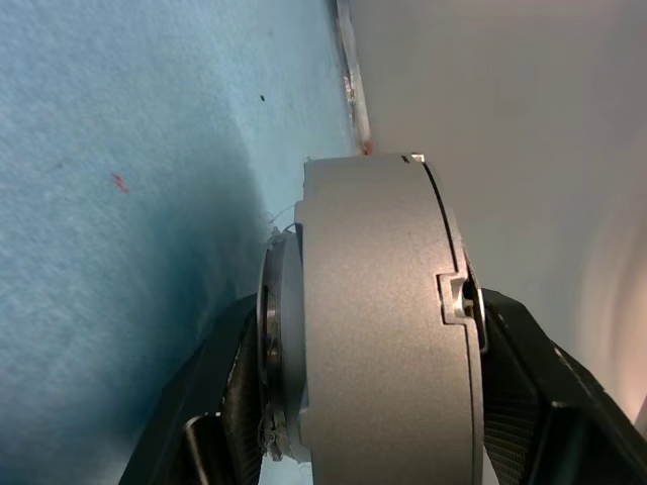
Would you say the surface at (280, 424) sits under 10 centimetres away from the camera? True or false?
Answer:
true
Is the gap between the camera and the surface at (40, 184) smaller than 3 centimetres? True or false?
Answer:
false
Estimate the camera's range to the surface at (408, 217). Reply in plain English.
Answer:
Approximately 7.6 centimetres.
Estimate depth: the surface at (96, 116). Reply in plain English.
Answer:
Its depth is about 7.9 centimetres.
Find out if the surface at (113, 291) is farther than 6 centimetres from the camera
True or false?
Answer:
true
